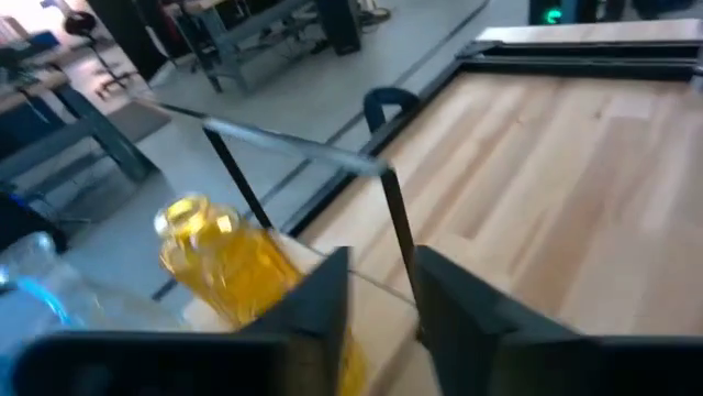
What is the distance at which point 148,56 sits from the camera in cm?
458.7

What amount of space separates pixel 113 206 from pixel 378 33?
289.6cm

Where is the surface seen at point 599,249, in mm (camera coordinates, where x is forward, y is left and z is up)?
(309, -215, -42)

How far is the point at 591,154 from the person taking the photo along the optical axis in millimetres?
391

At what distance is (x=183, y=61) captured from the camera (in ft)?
15.081

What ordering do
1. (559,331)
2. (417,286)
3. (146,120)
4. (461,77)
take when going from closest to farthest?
(559,331), (417,286), (461,77), (146,120)

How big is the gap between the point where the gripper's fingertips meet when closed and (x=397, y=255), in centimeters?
26.5

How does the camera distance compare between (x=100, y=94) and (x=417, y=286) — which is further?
(x=100, y=94)

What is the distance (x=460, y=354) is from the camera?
71mm

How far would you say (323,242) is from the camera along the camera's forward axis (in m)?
0.414

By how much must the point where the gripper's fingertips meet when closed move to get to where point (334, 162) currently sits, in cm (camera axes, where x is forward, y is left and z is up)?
(9.2, 2.1, 4.1)

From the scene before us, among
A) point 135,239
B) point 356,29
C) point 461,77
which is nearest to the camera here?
point 461,77

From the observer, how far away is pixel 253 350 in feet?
0.112

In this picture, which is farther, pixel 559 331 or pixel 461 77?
pixel 461 77

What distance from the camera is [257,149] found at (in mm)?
2591

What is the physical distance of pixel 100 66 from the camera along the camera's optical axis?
473.1 cm

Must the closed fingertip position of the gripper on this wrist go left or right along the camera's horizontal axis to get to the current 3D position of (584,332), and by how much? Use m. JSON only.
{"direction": "right", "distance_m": 0.163}

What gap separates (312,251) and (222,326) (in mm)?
103

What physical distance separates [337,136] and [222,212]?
2.161m

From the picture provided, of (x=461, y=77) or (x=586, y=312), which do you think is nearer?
(x=586, y=312)

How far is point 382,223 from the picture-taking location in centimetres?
40.9

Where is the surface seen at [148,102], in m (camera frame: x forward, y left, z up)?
(4.025, 2.337, 1.119)

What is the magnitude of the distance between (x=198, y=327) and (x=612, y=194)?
41.1 centimetres

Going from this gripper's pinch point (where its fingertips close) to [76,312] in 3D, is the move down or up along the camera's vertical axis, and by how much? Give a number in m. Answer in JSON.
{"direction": "down", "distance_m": 0.054}

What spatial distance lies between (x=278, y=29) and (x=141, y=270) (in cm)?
319.1

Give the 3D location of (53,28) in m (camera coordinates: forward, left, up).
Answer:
(4.187, 3.571, 2.054)

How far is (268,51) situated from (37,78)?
257.0 cm
